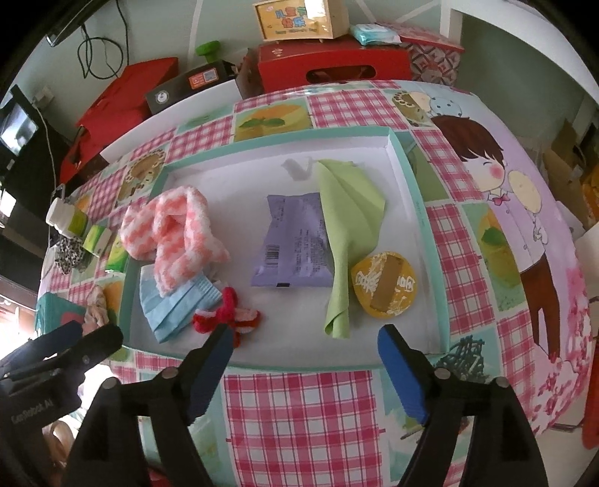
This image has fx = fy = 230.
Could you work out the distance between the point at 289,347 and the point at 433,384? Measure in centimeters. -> approximately 12.4 cm
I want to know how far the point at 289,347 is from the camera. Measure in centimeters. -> approximately 17.3 cm
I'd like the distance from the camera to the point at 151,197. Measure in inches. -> approximately 9.2 in
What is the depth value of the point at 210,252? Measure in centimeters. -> approximately 16.4 cm
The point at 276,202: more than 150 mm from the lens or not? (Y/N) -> Y
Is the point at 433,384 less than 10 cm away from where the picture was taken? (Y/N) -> Y
